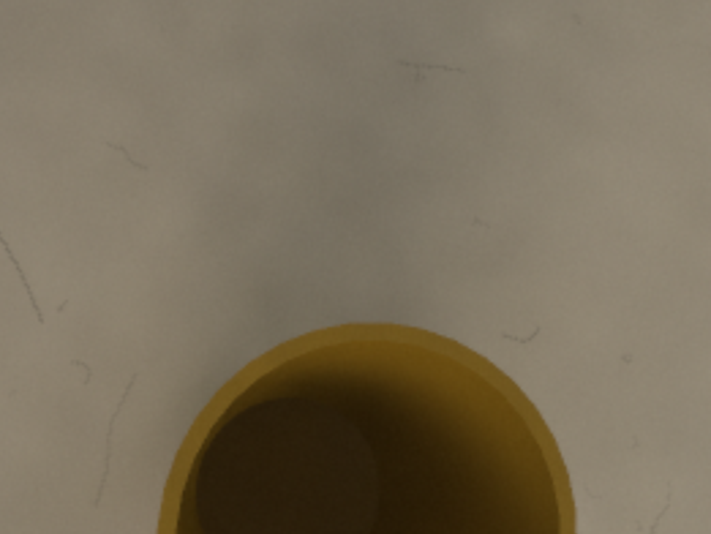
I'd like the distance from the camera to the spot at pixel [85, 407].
31.9 cm

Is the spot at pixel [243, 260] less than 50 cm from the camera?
yes

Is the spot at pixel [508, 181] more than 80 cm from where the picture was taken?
no

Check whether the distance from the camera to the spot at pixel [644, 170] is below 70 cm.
yes

